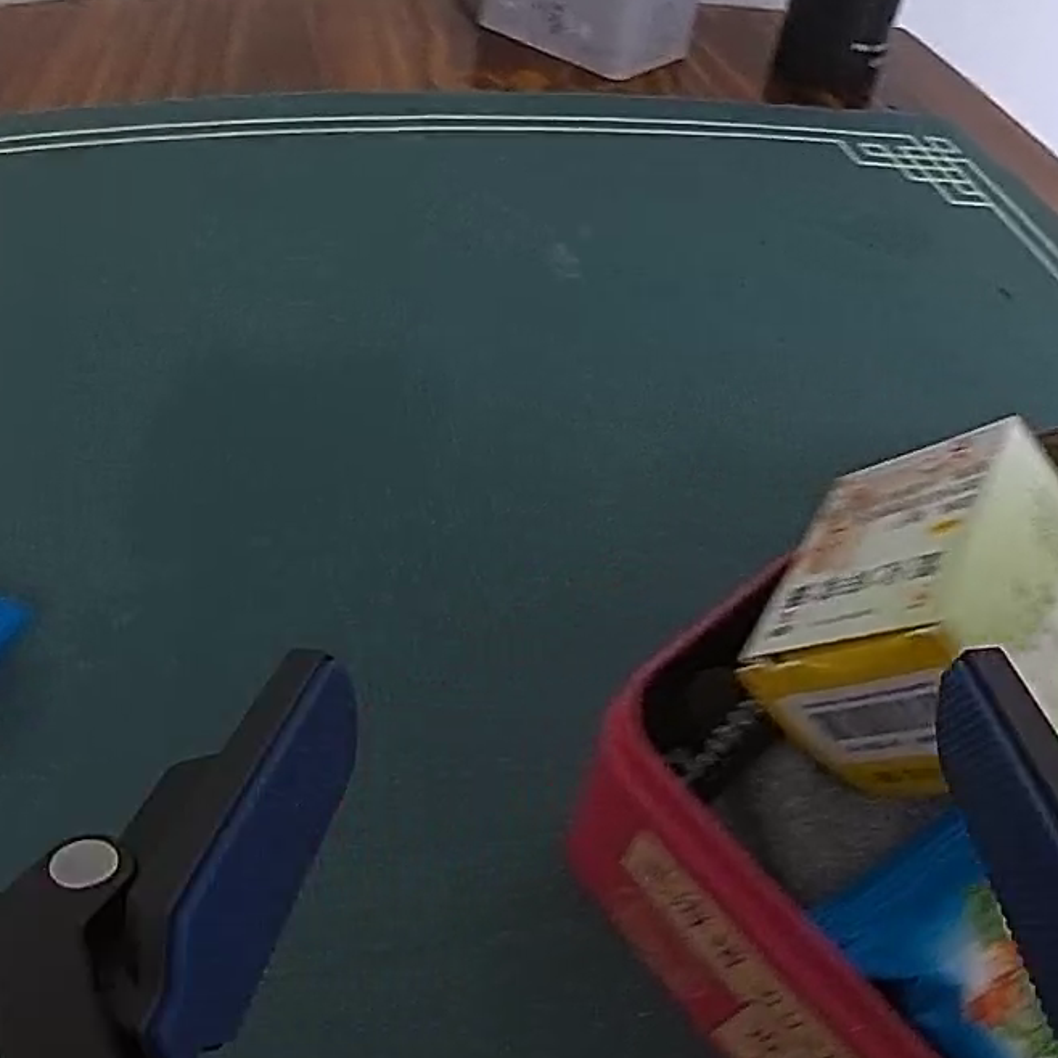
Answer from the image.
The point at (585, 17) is 3 centimeters above the tabletop.
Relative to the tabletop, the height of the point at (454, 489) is 0 centimeters.
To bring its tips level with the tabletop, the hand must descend 10 centimeters.
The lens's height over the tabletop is 21 centimeters.
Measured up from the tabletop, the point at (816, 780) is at 6 centimeters.
